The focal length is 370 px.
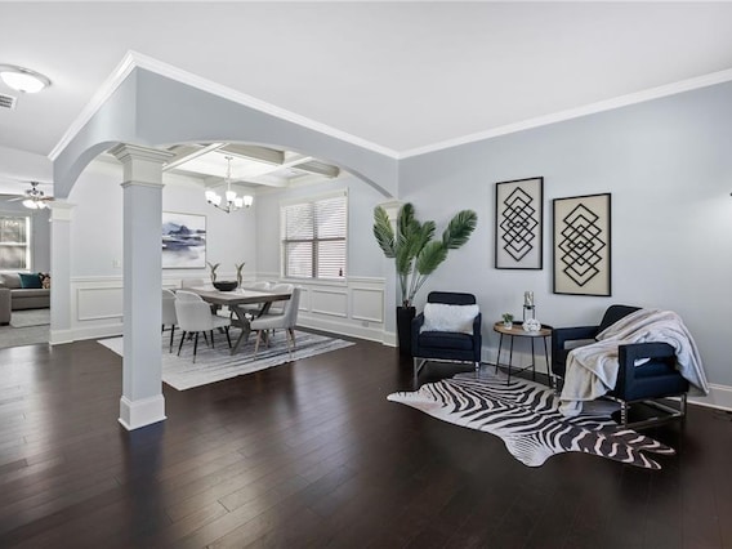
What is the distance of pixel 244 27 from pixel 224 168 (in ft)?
13.8

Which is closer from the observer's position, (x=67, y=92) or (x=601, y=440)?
(x=601, y=440)

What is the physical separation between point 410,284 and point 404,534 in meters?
3.71

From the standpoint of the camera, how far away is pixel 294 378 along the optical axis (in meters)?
3.85

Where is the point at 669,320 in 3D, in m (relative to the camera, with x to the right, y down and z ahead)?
(2.46, 0.37, 2.96)

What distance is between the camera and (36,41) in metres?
2.59

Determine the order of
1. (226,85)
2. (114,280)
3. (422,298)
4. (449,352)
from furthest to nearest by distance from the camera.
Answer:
(114,280) → (422,298) → (449,352) → (226,85)

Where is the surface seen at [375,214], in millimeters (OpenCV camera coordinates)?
(134, -823, 5062)

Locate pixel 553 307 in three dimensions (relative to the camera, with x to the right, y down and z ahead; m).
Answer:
(2.00, 0.35, 3.90)

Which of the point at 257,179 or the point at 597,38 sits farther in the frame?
the point at 257,179

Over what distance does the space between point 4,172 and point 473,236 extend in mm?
7862

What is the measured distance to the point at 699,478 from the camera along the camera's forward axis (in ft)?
6.89

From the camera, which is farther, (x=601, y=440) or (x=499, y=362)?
(x=499, y=362)

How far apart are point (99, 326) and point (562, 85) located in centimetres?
689

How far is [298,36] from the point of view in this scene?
247 cm

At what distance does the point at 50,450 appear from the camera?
2.39 meters

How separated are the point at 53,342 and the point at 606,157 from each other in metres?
7.27

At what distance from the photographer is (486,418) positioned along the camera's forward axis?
9.46 ft

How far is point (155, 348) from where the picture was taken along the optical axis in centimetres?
285

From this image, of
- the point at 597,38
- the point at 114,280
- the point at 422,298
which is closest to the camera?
the point at 597,38

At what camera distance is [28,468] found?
2179 millimetres

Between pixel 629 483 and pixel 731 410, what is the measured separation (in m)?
1.81

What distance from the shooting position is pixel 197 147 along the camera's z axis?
16.1ft
